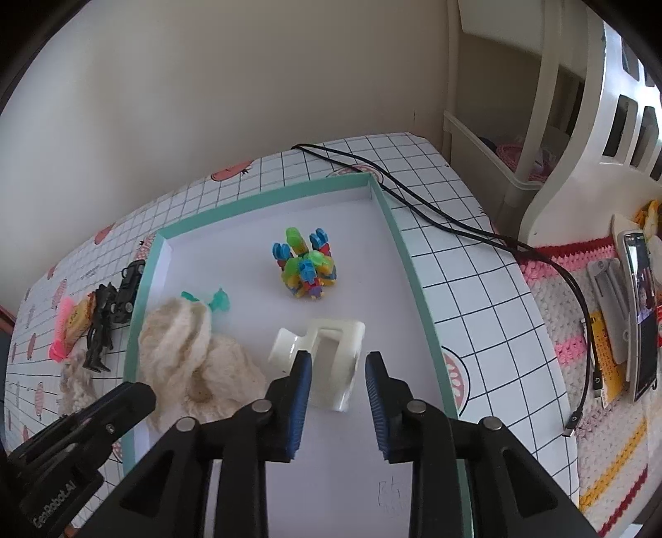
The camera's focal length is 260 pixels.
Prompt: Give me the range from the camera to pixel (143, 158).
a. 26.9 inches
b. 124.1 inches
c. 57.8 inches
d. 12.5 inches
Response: d. 12.5 inches

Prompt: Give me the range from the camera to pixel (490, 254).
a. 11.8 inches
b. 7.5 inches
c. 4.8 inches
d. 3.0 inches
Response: b. 7.5 inches

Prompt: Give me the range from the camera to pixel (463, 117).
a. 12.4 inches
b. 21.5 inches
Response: a. 12.4 inches

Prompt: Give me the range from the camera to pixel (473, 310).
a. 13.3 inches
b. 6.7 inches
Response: b. 6.7 inches

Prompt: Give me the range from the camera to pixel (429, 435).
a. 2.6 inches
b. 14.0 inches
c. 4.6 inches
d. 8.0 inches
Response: a. 2.6 inches

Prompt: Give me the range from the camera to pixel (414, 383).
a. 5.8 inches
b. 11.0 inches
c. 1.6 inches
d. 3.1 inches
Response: a. 5.8 inches

